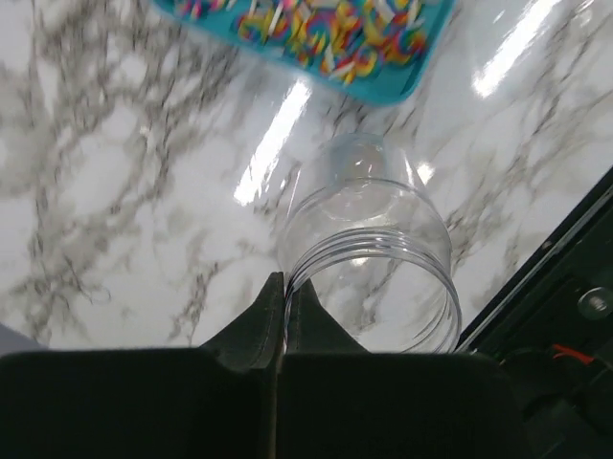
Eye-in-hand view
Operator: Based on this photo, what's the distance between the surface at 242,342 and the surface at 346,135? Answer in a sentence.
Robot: Measured point to point, the surface at 242,342 and the surface at 346,135 are 0.244 m apart.
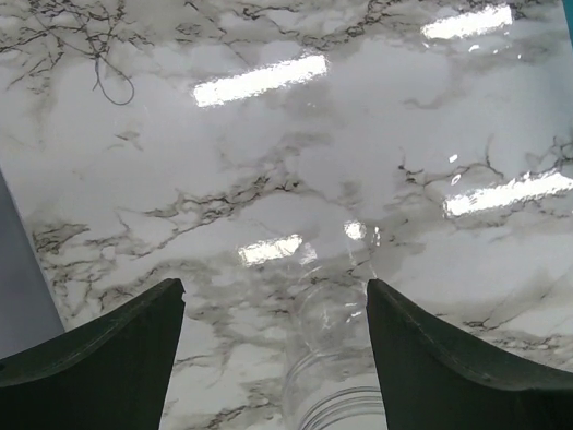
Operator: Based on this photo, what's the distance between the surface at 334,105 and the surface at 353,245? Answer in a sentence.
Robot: Measured point to point, the surface at 334,105 and the surface at 353,245 are 0.089 m apart.
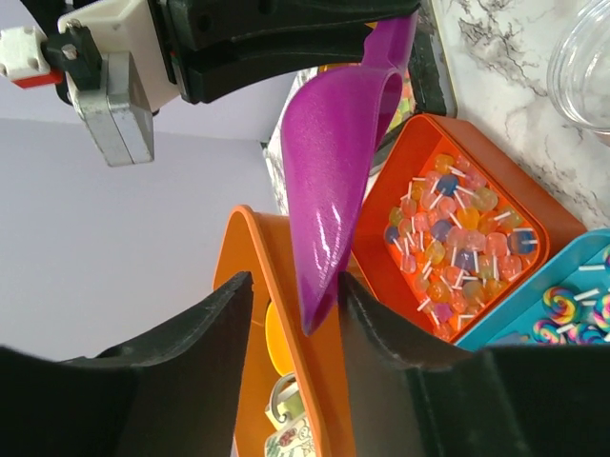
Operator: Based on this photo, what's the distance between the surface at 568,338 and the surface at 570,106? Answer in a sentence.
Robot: Measured point to point, the surface at 568,338 and the surface at 570,106 are 0.179 m apart.
